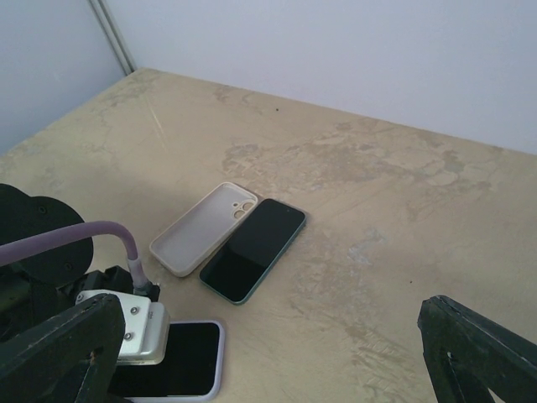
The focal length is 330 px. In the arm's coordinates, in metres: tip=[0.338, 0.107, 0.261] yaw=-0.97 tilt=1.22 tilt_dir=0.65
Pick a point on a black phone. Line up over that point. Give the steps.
Black phone: at (239, 266)
Spot straight below the gripper: below the image
Error right in the image ≈ -0.072 m
Error up in the image ≈ 0.172 m
Image right, in the arm's axes = (cos(yaw), sin(yaw)) = (cos(-0.97), sin(-0.97)) = (0.565, -0.825)
Image up, in the arm's axes = (-sin(yaw), cos(yaw)) = (0.825, 0.565)
Move = error right × image right + error up × image up = -0.072 × (0.565, -0.825) + 0.172 × (0.825, 0.565) = (0.101, 0.157) m
New position = tip + move = (0.338, 0.107) + (0.101, 0.157) = (0.439, 0.264) m
Length of the move = √(0.101² + 0.157²) = 0.187 m
Already lined up (within 0.02 m)? 0.187 ≥ 0.02, so no
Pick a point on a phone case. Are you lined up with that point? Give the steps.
Phone case: at (198, 232)
Spot straight below the gripper: below the image
Error right in the image ≈ -0.135 m
Error up in the image ≈ 0.232 m
Image right, in the arm's axes = (cos(yaw), sin(yaw)) = (cos(-0.97), sin(-0.97)) = (0.565, -0.825)
Image up, in the arm's axes = (-sin(yaw), cos(yaw)) = (0.825, 0.565)
Move = error right × image right + error up × image up = -0.135 × (0.565, -0.825) + 0.232 × (0.825, 0.565) = (0.115, 0.242) m
New position = tip + move = (0.338, 0.107) + (0.115, 0.242) = (0.453, 0.349) m
Length of the move = √(0.115² + 0.242²) = 0.268 m
Lined up (within 0.02 m)? 0.268 ≥ 0.02, so no
